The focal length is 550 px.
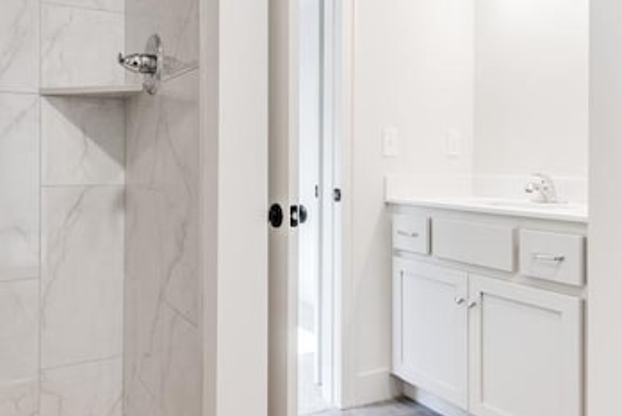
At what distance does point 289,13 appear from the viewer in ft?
3.54

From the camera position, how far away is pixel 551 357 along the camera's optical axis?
6.11ft

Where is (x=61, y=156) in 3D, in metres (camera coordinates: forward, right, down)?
(1.67, -0.78, -0.16)

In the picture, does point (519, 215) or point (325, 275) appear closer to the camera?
point (519, 215)

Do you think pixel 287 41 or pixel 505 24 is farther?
pixel 505 24

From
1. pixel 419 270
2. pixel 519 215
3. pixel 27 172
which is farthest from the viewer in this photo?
pixel 419 270

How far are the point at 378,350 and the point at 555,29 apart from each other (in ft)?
5.29

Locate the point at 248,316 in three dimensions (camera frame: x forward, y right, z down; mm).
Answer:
(1089, -124, 208)

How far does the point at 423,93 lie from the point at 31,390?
202 cm

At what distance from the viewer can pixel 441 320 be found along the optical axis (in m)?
2.29

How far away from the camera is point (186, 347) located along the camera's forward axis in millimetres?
1223

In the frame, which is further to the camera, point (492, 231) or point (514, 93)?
point (514, 93)

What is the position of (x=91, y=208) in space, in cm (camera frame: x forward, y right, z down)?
(174, -71, 0)

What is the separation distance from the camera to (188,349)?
3.97ft

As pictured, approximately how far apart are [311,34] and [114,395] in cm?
214

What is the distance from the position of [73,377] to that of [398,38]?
6.35 feet

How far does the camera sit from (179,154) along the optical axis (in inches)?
49.4

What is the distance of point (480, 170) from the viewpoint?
9.16 feet

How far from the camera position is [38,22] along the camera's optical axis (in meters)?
1.60

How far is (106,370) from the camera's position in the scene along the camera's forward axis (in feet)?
5.90

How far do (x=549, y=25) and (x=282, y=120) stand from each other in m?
1.84

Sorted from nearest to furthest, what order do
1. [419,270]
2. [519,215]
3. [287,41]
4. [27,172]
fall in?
1. [287,41]
2. [27,172]
3. [519,215]
4. [419,270]

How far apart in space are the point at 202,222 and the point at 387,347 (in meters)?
1.70
